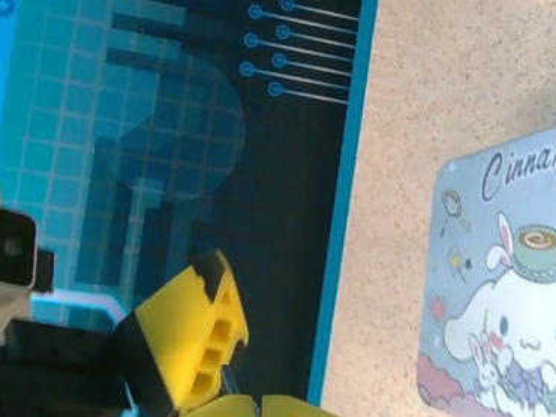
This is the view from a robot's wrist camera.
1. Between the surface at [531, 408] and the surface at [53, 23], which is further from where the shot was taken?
The surface at [53, 23]
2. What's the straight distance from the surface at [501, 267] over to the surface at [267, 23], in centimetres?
55.4 cm
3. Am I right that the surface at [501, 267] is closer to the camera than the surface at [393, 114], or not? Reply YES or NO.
YES
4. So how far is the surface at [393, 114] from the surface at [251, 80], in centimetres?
21.6 cm
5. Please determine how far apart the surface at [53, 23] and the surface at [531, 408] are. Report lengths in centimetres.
64.6 cm
